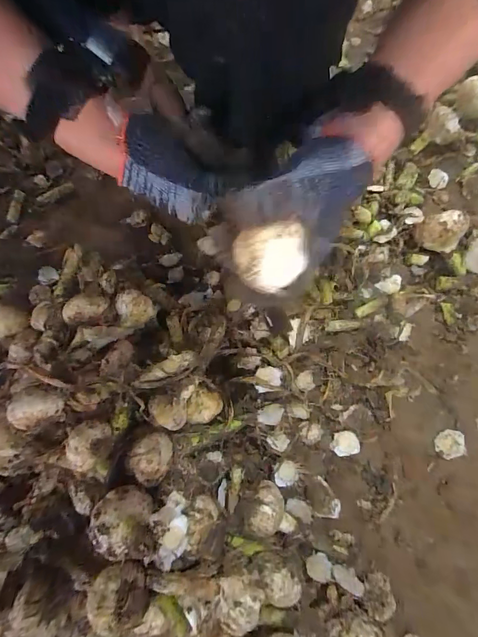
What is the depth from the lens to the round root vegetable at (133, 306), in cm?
41.9
